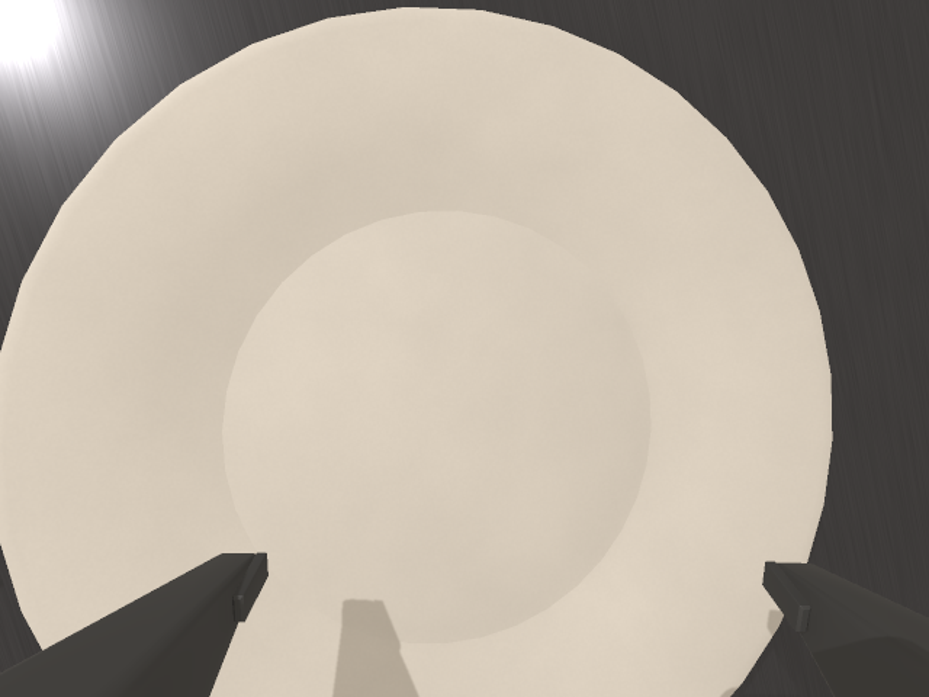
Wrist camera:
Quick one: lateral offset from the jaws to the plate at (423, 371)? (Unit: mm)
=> Left: 22 millimeters.
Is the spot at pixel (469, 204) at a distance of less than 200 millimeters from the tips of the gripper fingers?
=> Yes.
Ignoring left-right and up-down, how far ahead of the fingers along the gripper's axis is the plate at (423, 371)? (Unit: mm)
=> About 60 millimeters.
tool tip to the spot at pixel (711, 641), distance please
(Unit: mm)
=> About 93 millimeters.
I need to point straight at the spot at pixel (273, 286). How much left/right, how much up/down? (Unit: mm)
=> Left: 60 millimeters, up: 47 millimeters.
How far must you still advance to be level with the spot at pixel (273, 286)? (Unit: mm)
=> About 55 millimeters.
